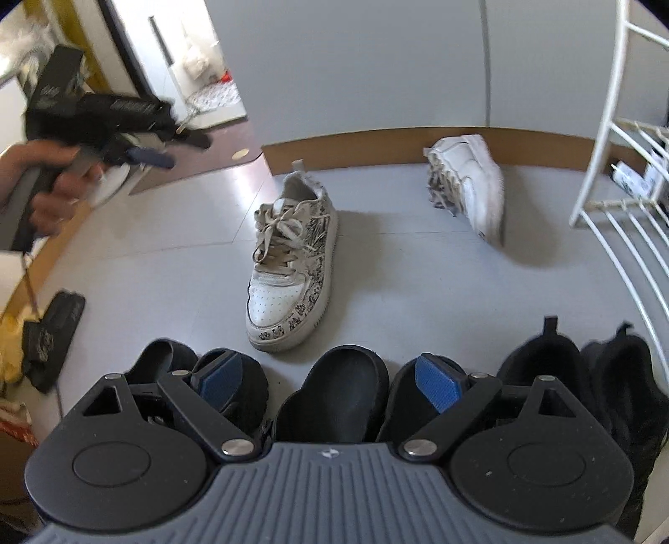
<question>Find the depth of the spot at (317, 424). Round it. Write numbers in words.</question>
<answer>Thirty-one centimetres</answer>
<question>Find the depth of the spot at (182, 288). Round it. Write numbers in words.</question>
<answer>Fifty-five centimetres</answer>
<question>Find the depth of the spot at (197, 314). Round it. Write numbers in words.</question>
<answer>Fifty centimetres</answer>
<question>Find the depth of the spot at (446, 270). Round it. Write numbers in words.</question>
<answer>Forty-four centimetres</answer>
